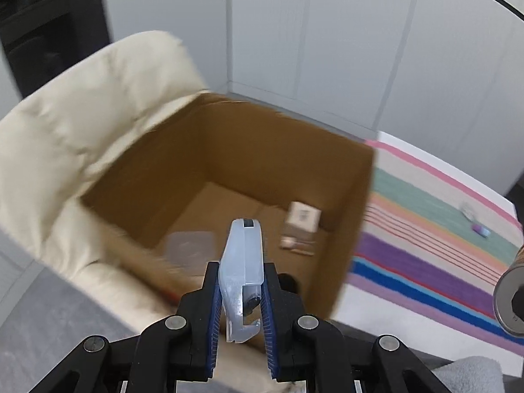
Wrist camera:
What width must the gripper clear to close on the pale blue plastic clip? In cm, please.
It's about 1.8 cm across.
What's the actual width across the small white carton? In cm, please.
Something like 6.1 cm.
Find the depth of the small white carton. In cm, please.
It's roughly 47.0 cm from the lens.
Identify whichever of the cream padded chair and the pale blue plastic clip lies farther from the camera.
The cream padded chair lies farther out.
